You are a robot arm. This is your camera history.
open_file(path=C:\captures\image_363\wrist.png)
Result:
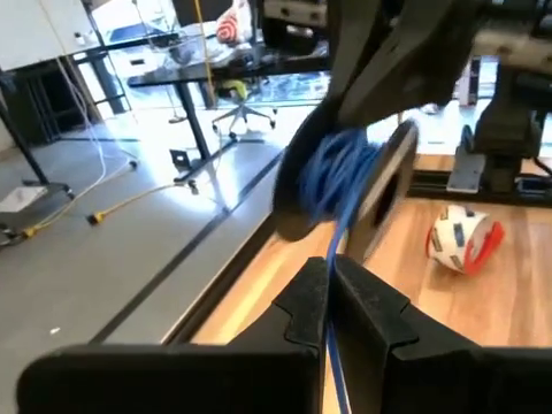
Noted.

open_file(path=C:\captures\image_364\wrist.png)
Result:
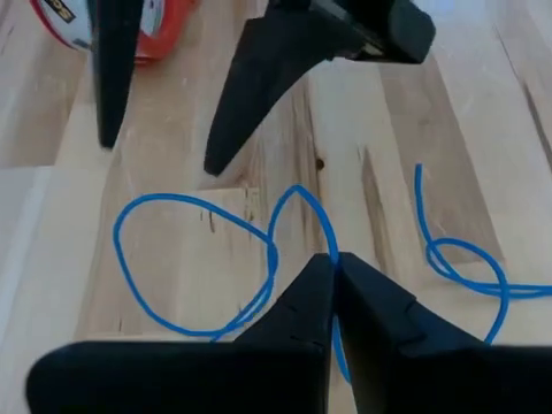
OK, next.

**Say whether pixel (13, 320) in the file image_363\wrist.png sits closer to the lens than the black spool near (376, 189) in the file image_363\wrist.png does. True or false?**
false

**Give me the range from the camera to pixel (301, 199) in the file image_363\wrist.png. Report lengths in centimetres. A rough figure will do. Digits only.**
15

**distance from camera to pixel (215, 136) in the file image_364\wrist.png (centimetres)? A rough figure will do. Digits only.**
16

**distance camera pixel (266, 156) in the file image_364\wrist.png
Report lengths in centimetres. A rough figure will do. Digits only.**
24

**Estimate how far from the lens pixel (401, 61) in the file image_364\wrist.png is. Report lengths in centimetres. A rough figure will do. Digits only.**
16

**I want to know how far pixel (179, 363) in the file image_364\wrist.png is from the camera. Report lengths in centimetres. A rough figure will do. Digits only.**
4

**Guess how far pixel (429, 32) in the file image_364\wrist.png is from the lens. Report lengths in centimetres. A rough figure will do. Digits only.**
16

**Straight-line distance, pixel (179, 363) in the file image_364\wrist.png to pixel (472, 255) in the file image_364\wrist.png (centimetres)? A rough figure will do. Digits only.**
20

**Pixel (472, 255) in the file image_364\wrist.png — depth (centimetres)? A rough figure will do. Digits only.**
20

